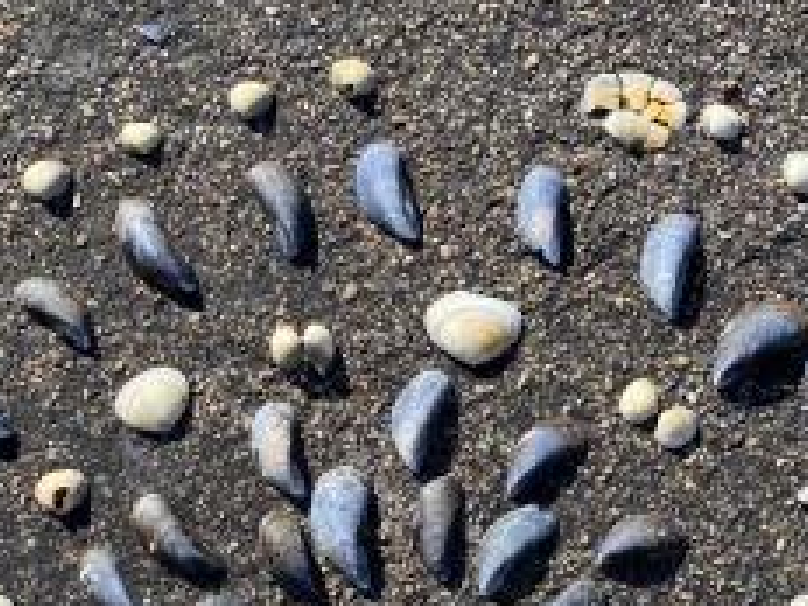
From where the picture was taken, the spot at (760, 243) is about 113cm away.
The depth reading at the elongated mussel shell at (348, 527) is 110cm.
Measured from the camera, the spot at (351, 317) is 113cm away.
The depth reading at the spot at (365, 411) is 112cm.
